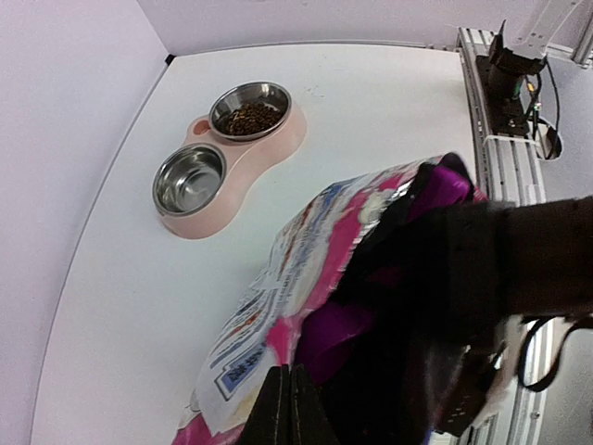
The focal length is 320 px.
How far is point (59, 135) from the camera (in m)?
0.496
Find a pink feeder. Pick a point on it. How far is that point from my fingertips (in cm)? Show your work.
Where the fingertips would meet: at (287, 380), depth ≈ 9.3 cm
Pink feeder: at (278, 153), depth ≈ 49.6 cm
Forward = object depth − fingertip depth = 49.6 − 9.3 = 40.3 cm
Right of the fingertips ≈ -1.5 cm
Down from the fingertips ≈ -15.5 cm
Distance = √(forward² + right² + down²) = √(40.3² + (-1.5)² + (-15.5)²) = 43.2 cm
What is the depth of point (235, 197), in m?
0.478
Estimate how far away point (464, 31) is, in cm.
51.9
